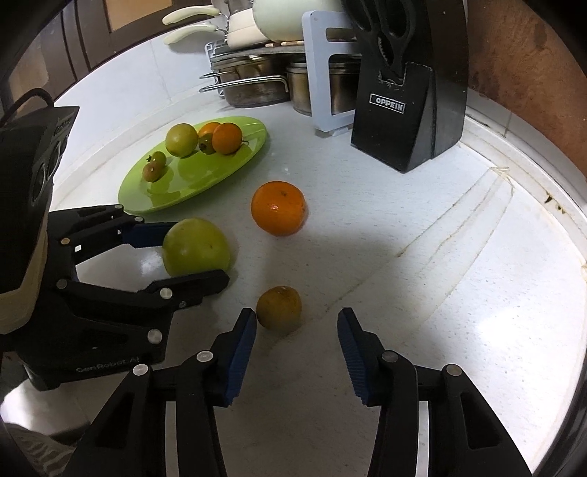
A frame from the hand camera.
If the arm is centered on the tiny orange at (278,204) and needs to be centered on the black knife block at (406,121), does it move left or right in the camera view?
Right
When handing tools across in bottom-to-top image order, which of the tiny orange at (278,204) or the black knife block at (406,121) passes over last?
The black knife block
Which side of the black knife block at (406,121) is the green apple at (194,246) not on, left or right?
Right
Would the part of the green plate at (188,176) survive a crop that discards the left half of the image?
No
